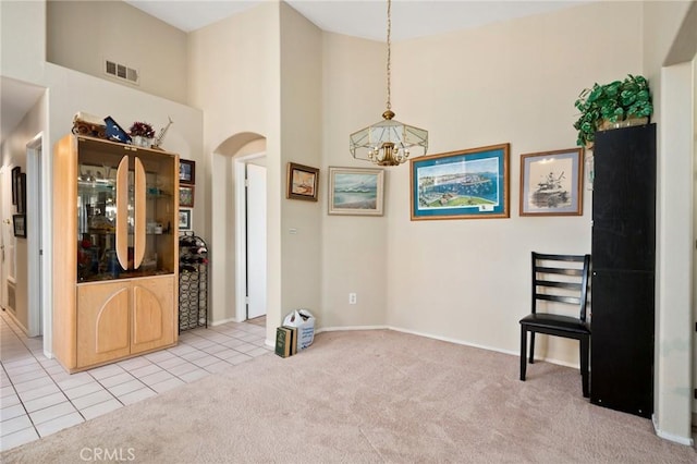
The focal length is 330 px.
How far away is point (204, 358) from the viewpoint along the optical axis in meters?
3.24

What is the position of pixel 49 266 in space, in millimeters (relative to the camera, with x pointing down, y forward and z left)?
(333, 3221, 2899)

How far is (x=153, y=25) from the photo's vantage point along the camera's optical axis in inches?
166

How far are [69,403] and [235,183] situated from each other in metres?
2.92

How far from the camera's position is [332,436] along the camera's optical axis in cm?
202

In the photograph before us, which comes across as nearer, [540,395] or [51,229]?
[540,395]

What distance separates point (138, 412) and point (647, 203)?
3737mm

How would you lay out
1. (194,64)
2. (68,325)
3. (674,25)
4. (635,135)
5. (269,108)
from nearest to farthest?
(674,25) < (635,135) < (68,325) < (269,108) < (194,64)

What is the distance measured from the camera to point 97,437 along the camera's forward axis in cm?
200

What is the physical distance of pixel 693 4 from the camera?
1531 mm

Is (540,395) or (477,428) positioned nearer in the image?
(477,428)

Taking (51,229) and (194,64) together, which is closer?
(51,229)

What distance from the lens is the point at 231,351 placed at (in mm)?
3443

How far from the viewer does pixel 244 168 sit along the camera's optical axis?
4613 mm

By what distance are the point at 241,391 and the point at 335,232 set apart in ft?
6.84

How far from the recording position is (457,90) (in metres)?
3.72

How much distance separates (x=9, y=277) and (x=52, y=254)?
2499 mm

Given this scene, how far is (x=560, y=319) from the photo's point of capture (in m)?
2.79

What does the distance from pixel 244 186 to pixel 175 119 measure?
45.6 inches

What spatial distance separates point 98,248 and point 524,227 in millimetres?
4183

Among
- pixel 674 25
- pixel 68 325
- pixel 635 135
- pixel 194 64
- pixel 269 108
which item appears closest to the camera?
pixel 674 25

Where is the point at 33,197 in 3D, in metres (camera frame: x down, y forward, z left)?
(-0.40, 3.85, 3.65)

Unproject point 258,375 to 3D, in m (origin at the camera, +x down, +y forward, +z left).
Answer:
(1.23, 2.86, 0.77)
